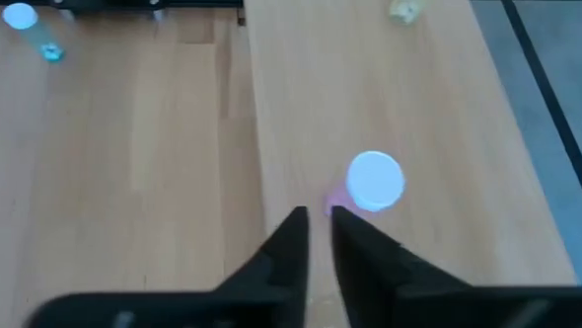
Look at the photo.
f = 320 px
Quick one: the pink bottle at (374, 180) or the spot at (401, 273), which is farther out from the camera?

The pink bottle at (374, 180).

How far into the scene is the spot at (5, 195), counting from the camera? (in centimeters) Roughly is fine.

32 centimeters.

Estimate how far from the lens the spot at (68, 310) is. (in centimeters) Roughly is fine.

3 centimeters.

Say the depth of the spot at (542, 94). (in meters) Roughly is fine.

1.51 meters.

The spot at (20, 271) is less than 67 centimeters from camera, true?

Yep.

